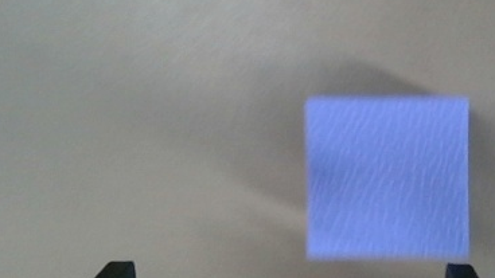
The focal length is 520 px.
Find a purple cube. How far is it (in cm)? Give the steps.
Location: (388, 177)
Edge pixels: (307, 178), (468, 178)
Apparent size = 468 - 307 = 161 px
Actual size ~ 6.0 cm
Distance = focal length * actual size / apparent size = 520 * 6.0 / 161 = 19.4 cm
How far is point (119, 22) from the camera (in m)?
0.256
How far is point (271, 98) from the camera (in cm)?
25.4
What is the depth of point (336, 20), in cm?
25.2
